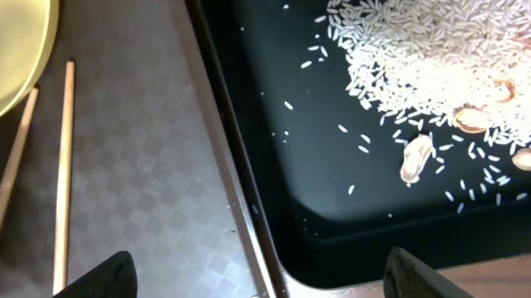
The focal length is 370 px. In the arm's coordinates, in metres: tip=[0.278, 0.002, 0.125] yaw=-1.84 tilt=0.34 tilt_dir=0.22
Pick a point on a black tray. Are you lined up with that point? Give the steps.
Black tray: pixel (336, 229)
Spot straight below the gripper: (290, 177)
Error right in the picture ≈ 0.028 m
Error up in the picture ≈ -0.032 m
Picture right, in the arm's axes = (cos(yaw), sin(yaw)) = (cos(-1.84), sin(-1.84)) = (-0.266, -0.964)
Picture up, in the arm's axes = (-sin(yaw), cos(yaw)) = (0.964, -0.266)
Move = error right × picture right + error up × picture up = 0.028 × (-0.266, -0.964) + (-0.032) × (0.964, -0.266) = (-0.038, -0.018) m
New position = tip + move = (0.278, 0.002) + (-0.038, -0.018) = (0.240, -0.016) m
Distance to move = √((-0.038)² + (-0.018)²) = 0.042 m
Lined up (within 0.02 m)? 0.042 ≥ 0.02, so no
